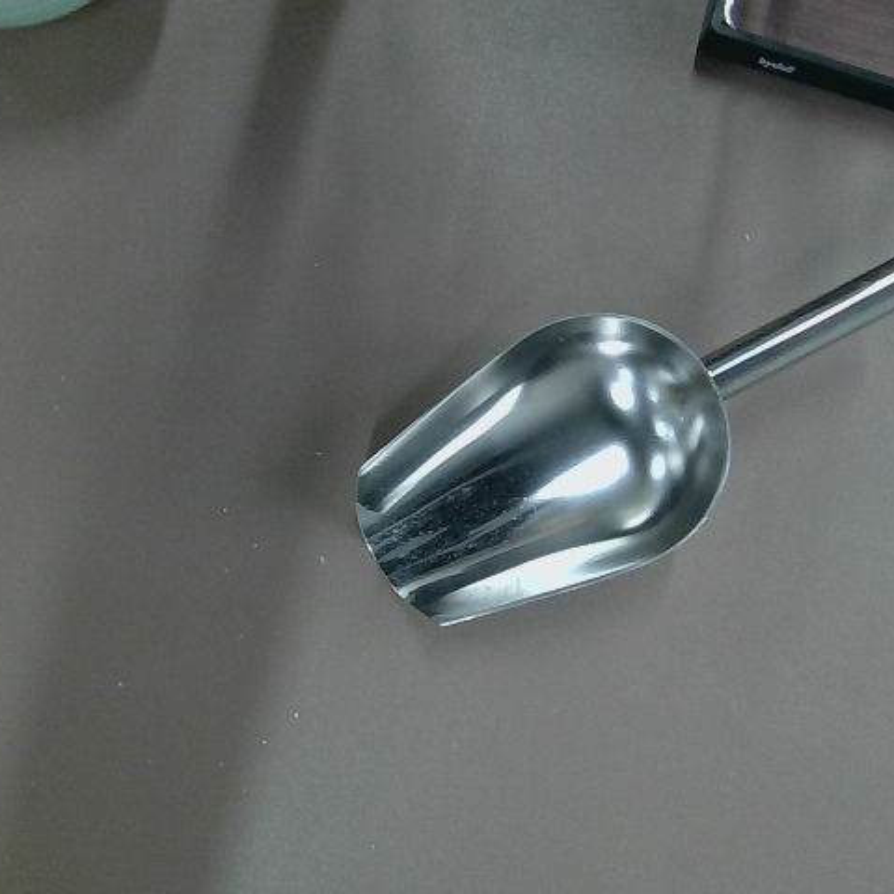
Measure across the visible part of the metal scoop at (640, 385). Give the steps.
Actual size ≈ 8.3 cm
Endpoints: (593, 314), (714, 496)
Size in the image = sqrt((714 - 593)^2 + (496 - 314)^2) = 219 px
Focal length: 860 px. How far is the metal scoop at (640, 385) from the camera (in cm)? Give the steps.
Distance = focal length * actual size / size in the image = 860 * 8.3 / 219 = 32.6 cm
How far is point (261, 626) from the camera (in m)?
0.35
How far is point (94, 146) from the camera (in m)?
0.35
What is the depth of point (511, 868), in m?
0.35
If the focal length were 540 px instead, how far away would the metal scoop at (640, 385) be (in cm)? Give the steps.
Distance = focal length * actual size / size in the image = 540 * 8.3 / 219 = 20.5 cm
